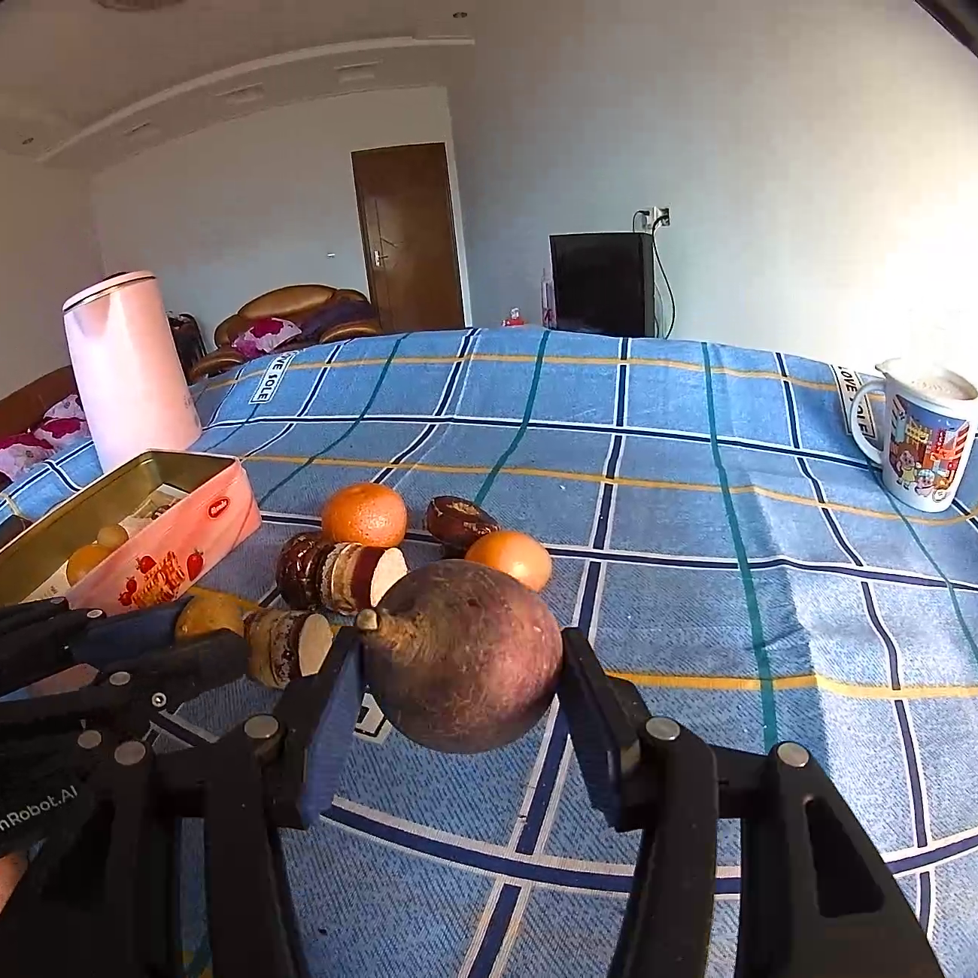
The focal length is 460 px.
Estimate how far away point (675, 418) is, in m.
0.339
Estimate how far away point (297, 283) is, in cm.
364.6
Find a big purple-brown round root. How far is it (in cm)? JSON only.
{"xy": [462, 650], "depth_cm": 9.1}
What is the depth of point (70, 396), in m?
2.133
